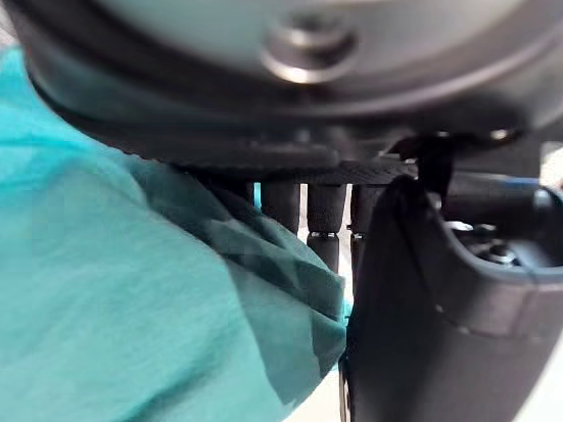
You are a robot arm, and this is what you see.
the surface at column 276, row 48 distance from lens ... 0.043 meters
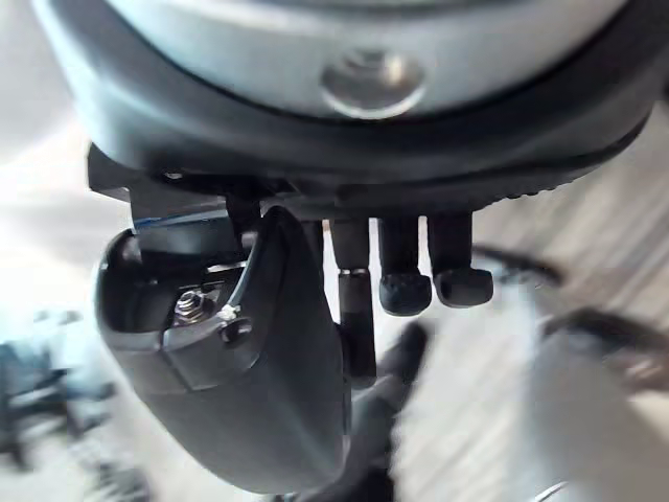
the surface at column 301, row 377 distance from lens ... 0.066 meters
